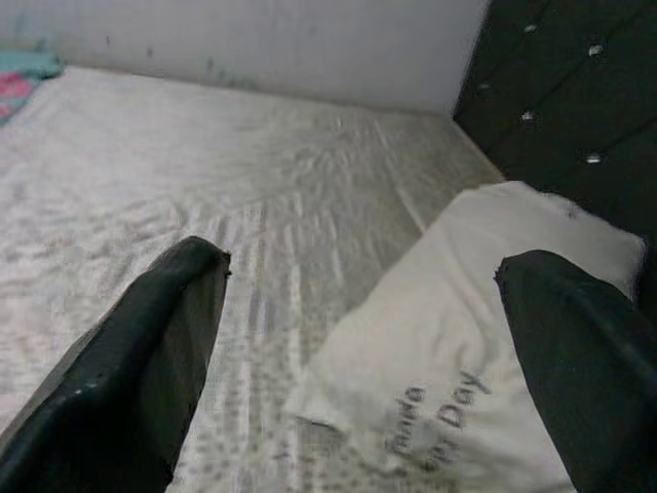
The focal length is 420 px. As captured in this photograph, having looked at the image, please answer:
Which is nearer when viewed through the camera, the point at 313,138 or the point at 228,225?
the point at 228,225

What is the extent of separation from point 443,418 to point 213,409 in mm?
252

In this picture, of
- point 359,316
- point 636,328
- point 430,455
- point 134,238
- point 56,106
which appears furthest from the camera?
point 56,106

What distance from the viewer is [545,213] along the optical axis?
0.663 metres

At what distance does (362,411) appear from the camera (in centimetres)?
44.3

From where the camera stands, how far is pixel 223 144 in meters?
1.002

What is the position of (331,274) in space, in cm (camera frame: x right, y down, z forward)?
(0.6, 5.2, 69.0)

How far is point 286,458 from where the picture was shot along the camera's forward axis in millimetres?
442

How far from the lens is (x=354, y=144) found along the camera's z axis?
1.123 meters

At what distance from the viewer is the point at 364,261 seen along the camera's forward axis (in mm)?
734

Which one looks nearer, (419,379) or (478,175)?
(419,379)

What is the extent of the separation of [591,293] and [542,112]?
3.497 feet

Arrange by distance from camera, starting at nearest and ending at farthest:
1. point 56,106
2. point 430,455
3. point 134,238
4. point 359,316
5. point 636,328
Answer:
point 636,328 → point 430,455 → point 359,316 → point 134,238 → point 56,106

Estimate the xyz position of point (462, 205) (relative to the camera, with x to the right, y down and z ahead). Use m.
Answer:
(0.236, -0.066, 0.728)

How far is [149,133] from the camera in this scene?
980mm

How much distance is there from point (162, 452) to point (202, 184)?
820mm

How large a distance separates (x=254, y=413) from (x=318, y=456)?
3.41 inches

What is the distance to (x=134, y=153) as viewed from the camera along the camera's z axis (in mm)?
896

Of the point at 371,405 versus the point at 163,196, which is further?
the point at 163,196

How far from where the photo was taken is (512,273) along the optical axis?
100mm

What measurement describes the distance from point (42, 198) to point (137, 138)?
28.7 cm

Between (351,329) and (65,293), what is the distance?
0.393 m

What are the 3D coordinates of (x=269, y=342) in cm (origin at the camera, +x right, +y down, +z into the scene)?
(-7.7, 13.2, 55.8)
